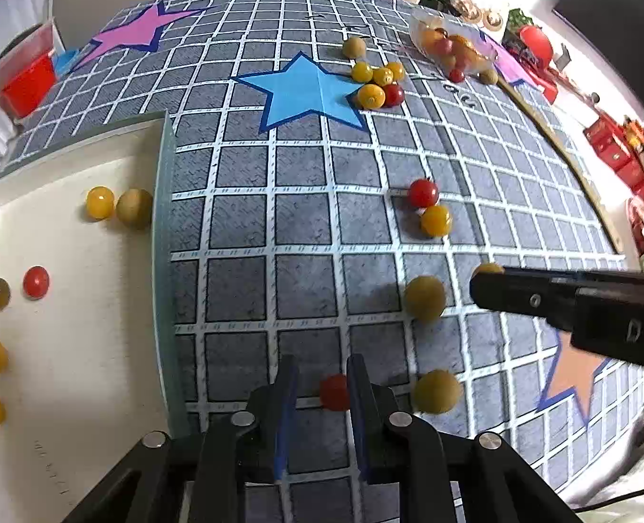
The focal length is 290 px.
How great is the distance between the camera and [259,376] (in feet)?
0.47

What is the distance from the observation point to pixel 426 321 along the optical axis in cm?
15.7

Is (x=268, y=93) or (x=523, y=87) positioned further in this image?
(x=523, y=87)

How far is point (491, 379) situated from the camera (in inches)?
6.31

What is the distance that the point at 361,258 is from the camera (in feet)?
0.58

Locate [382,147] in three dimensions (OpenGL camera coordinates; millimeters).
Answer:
(47, 91, -215)

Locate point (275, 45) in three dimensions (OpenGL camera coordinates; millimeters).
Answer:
(-50, 240, -256)

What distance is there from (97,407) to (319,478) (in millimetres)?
133

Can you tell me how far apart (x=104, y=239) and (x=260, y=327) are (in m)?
0.12

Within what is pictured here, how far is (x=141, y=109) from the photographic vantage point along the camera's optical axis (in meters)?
0.20

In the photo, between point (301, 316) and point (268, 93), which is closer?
point (301, 316)

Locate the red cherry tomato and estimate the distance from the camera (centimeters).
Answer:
(333, 392), 13.6 centimeters

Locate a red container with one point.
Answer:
(25, 81)

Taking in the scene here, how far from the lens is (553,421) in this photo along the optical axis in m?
0.15

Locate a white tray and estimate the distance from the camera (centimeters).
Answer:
(81, 323), 12.9 centimeters

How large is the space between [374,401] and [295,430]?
7.4 cm

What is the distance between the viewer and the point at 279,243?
17.1 cm

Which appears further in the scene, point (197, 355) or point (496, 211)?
point (496, 211)

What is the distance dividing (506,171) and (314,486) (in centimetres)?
30.3

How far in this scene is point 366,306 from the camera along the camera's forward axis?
0.17 meters
